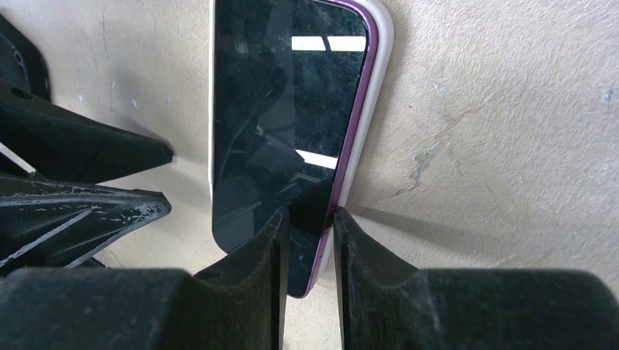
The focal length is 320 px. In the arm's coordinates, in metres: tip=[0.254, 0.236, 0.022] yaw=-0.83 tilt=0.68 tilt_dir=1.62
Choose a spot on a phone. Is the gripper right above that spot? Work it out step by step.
Phone: pixel (301, 50)
Spot straight below the gripper: (312, 212)
Error right in the image ≈ -0.005 m
Error up in the image ≈ 0.070 m
Image right, in the arm's axes = (cos(yaw), sin(yaw)) = (cos(-0.83), sin(-0.83)) = (0.675, -0.738)
Image up, in the arm's axes = (-sin(yaw), cos(yaw)) = (0.738, 0.675)
Move = error right × image right + error up × image up = -0.005 × (0.675, -0.738) + 0.070 × (0.738, 0.675) = (0.048, 0.051) m
Target = tip + move = (0.254, 0.236) + (0.048, 0.051) = (0.302, 0.287) m
Length of the move = √(0.048² + 0.051²) = 0.070 m
Lined up (within 0.02 m)? 0.070 ≥ 0.02, so no
